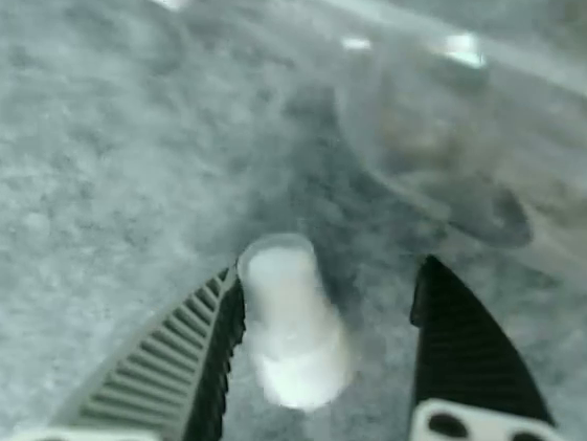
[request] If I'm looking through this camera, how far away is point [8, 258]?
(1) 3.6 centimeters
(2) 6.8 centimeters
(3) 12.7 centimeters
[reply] 3
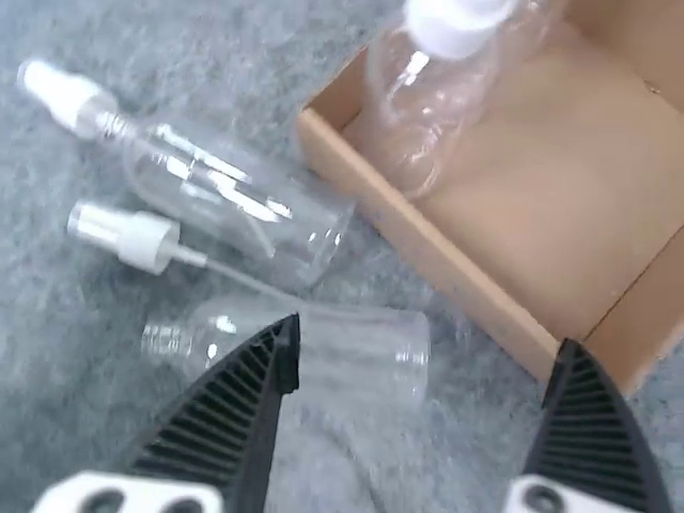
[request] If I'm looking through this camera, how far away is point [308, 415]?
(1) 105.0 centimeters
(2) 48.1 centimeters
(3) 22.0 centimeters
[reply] 3
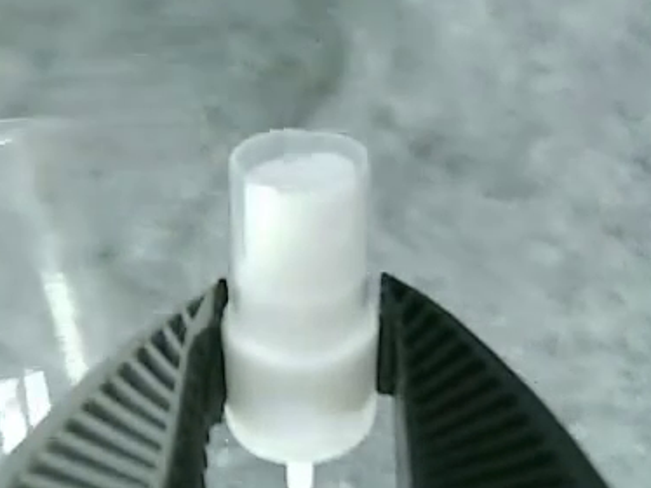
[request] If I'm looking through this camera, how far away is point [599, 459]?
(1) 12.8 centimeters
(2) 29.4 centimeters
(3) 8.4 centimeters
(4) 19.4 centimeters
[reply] 4
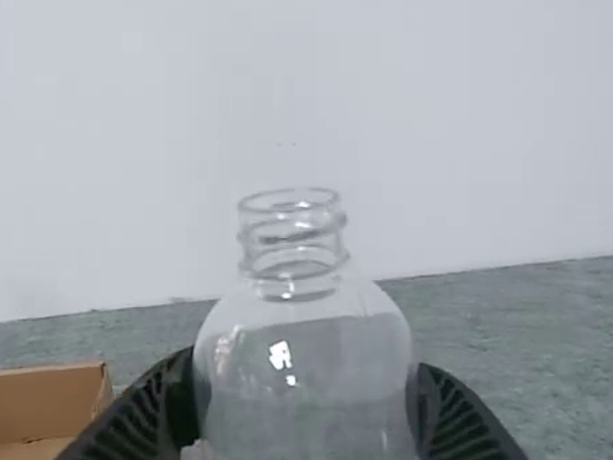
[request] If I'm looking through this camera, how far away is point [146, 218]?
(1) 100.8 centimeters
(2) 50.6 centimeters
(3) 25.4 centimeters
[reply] 2
